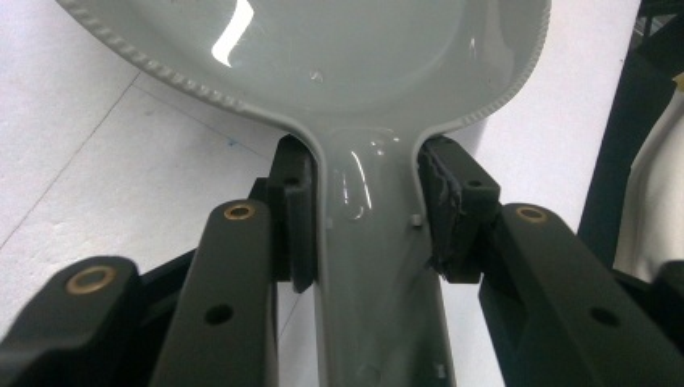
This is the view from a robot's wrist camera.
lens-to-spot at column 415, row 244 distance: 89 millimetres.
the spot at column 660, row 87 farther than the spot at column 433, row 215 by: 239 millimetres.
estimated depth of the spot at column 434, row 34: 138 millimetres.
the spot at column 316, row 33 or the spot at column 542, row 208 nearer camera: The spot at column 542, row 208.
